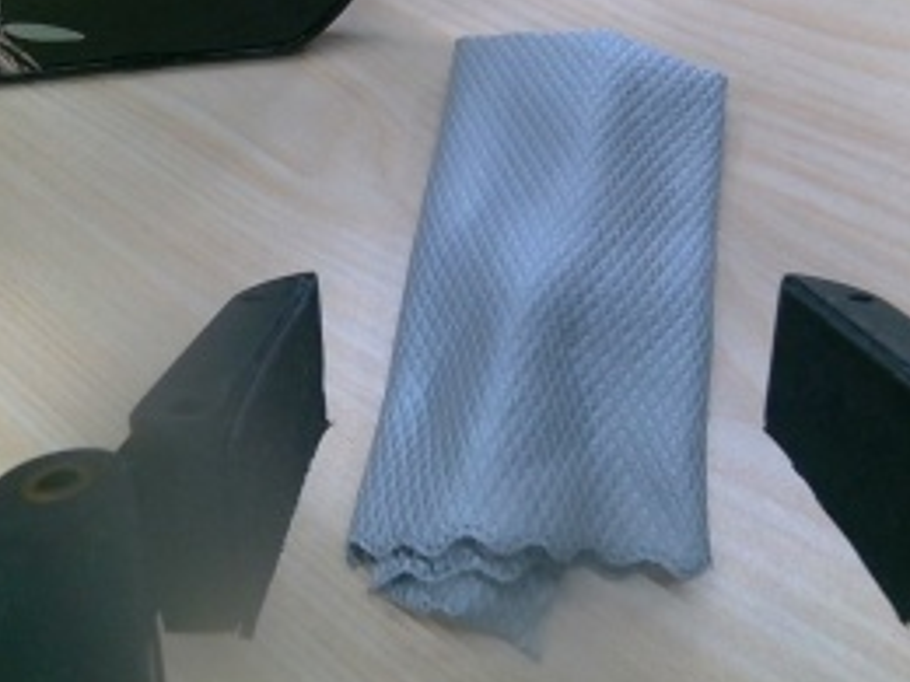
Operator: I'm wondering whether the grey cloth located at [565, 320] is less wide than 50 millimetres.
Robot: No.
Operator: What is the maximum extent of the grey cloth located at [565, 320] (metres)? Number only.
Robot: 0.139
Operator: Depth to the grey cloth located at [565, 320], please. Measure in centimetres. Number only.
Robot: 16.0
